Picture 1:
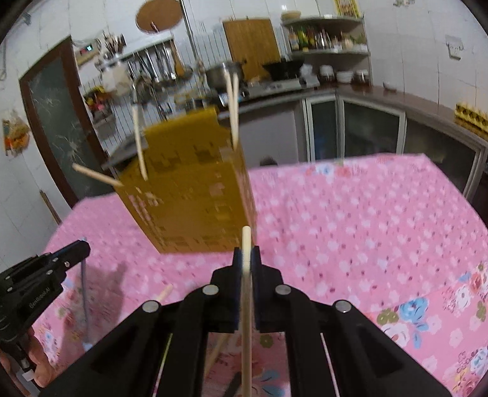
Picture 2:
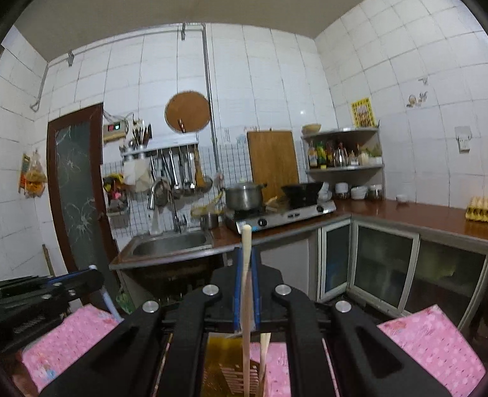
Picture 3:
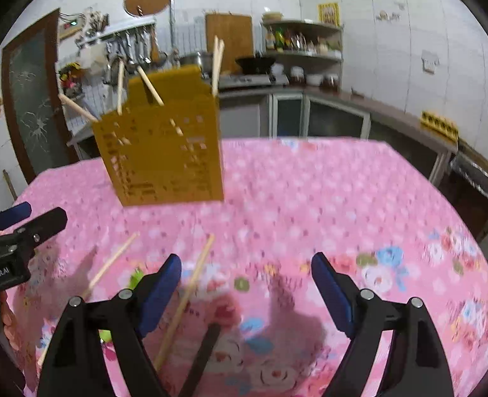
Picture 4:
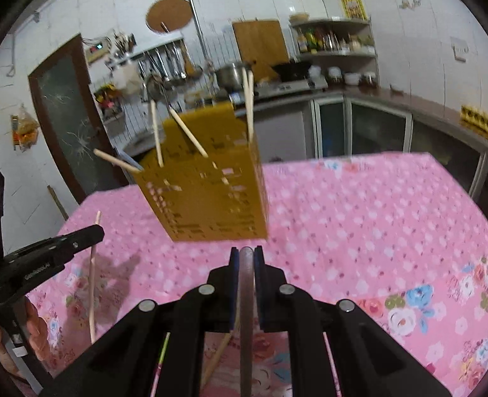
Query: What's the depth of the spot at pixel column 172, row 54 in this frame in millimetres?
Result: 1063
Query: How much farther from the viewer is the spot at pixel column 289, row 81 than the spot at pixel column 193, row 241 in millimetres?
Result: 887
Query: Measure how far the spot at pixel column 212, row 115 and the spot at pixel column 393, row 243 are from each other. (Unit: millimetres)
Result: 291
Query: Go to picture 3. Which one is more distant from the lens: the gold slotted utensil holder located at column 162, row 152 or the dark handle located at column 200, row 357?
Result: gold slotted utensil holder
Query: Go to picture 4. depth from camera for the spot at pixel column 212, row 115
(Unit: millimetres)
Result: 237
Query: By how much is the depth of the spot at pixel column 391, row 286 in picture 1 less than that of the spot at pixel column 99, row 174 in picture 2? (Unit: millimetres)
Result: 1080
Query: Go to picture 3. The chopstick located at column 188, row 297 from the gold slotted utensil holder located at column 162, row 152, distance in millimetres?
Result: 153
